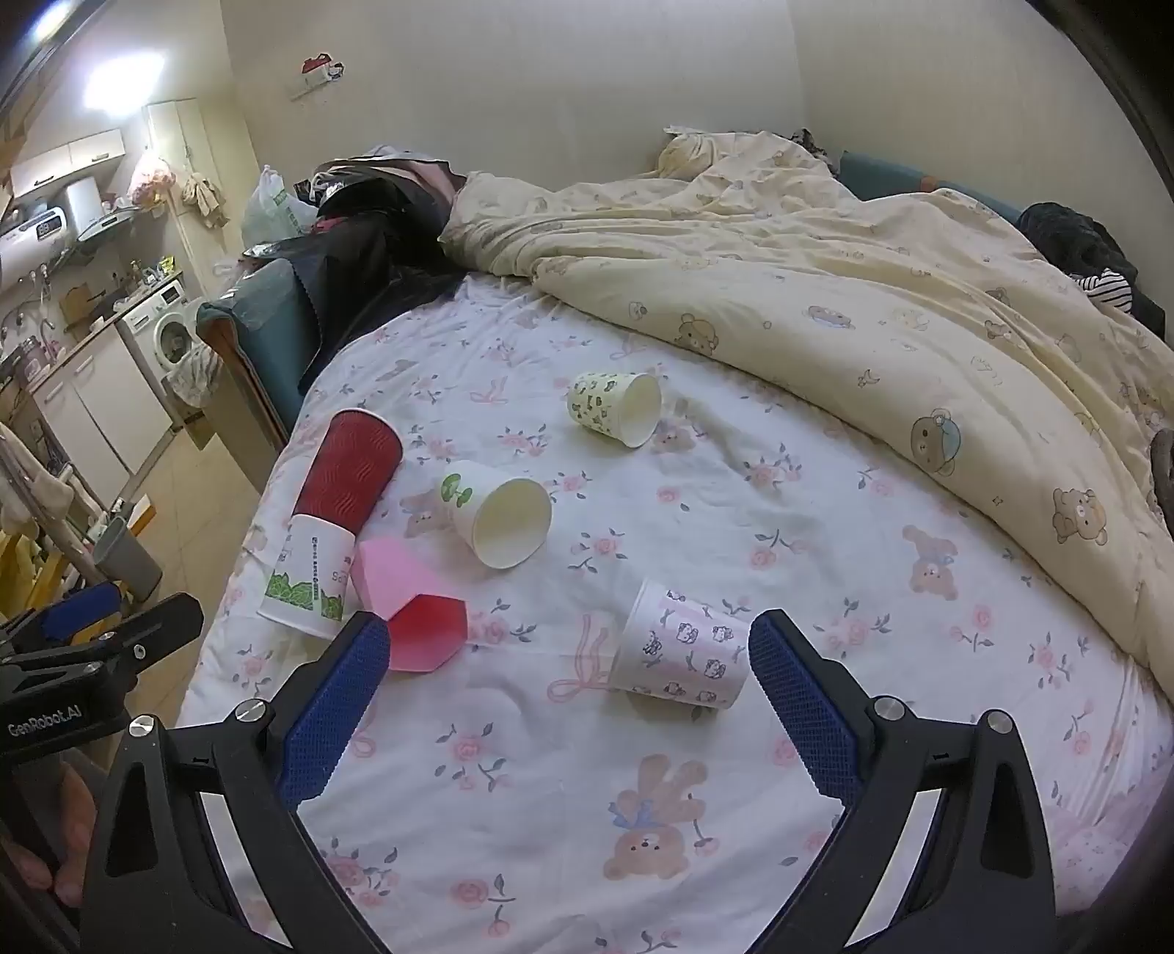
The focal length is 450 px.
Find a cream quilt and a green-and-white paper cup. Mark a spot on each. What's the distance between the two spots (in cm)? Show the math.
Cream quilt: at (910, 316), depth ≈ 39.4 cm
Green-and-white paper cup: at (617, 405), depth ≈ 39.0 cm
Gap across the image ≈ 38.7 cm
Depth gap = 39.4 − 39.0 = 0.4 cm
Total distance = √(gap across the image² + depth gap²) = √(38.7² + 0.4²) = 38.7 cm
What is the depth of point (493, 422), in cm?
47.9
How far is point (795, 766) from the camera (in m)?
0.20
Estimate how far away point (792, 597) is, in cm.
27.9
